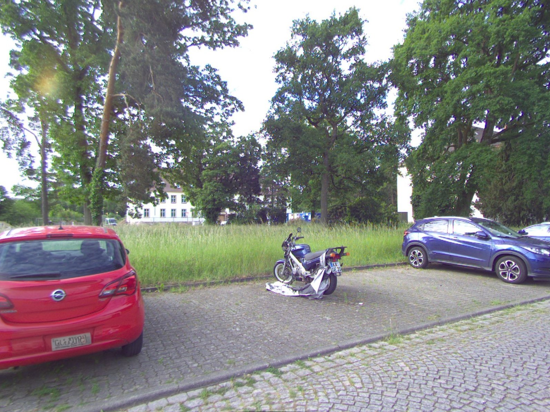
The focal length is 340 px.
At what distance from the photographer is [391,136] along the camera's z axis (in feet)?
75.3

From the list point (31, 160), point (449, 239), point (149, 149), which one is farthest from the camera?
point (31, 160)

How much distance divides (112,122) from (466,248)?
930 inches

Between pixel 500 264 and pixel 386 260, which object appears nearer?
pixel 500 264

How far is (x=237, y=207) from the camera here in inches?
2233

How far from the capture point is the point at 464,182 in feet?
86.1

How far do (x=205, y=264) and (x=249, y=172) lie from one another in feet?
149

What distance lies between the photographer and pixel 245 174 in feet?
171

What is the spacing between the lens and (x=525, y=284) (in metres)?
7.89

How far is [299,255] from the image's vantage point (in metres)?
7.16

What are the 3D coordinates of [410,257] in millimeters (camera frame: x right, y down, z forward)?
(4330, 1595, 10847)

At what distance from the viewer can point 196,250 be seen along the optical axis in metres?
9.24

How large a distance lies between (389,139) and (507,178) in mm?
25454

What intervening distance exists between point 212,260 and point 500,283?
7001 mm

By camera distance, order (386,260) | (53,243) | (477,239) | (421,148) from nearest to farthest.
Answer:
1. (53,243)
2. (477,239)
3. (386,260)
4. (421,148)

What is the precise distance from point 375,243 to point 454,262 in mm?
2824

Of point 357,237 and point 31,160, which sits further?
point 31,160

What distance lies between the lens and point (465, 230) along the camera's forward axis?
10757 mm

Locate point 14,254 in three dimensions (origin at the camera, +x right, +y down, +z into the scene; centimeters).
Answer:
(-263, 47, 339)

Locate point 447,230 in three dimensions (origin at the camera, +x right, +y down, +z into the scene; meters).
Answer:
(4.99, 0.68, 9.85)

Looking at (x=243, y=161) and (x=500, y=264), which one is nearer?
(x=500, y=264)

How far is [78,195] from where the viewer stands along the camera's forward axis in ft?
86.9

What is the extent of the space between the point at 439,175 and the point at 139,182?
22758 millimetres
